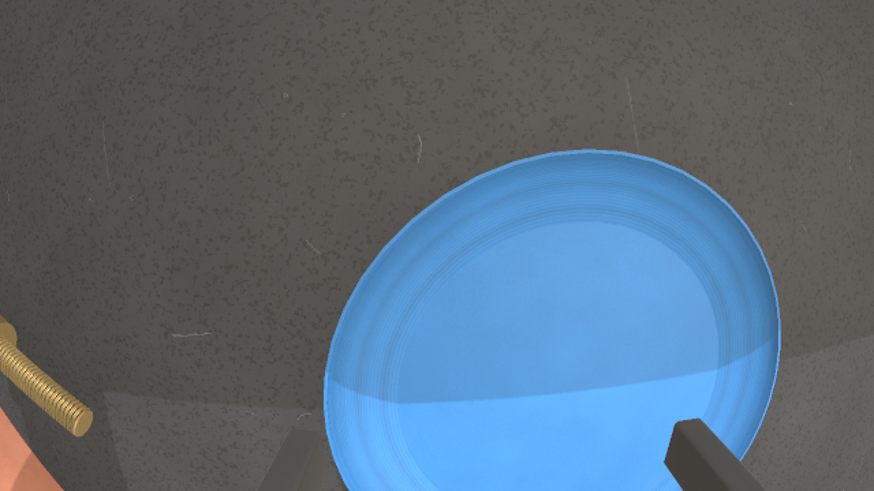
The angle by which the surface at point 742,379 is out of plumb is 64 deg.
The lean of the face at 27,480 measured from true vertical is 0 deg.
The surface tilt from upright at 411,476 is 70 deg.
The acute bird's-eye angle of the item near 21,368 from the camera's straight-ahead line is 61 deg.
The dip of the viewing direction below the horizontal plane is 82 deg.
